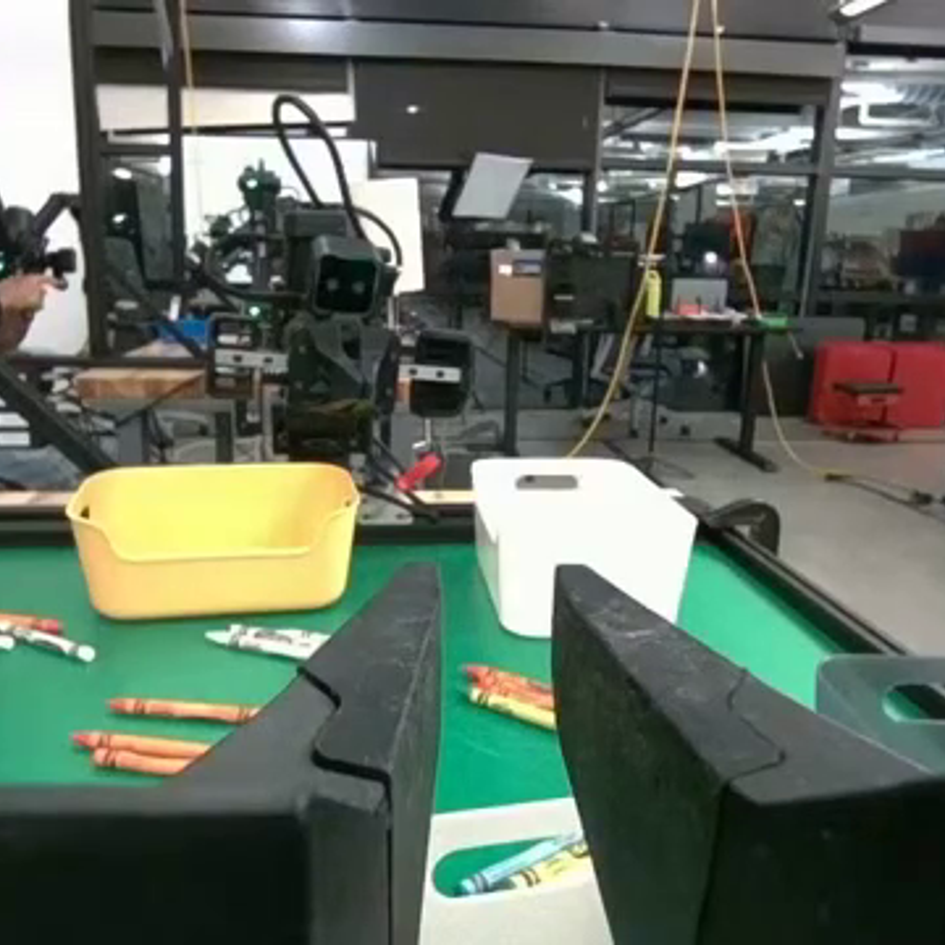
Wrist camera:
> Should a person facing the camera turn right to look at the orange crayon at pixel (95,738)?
yes
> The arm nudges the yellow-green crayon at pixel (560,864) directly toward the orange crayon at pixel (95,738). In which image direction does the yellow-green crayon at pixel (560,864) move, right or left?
left
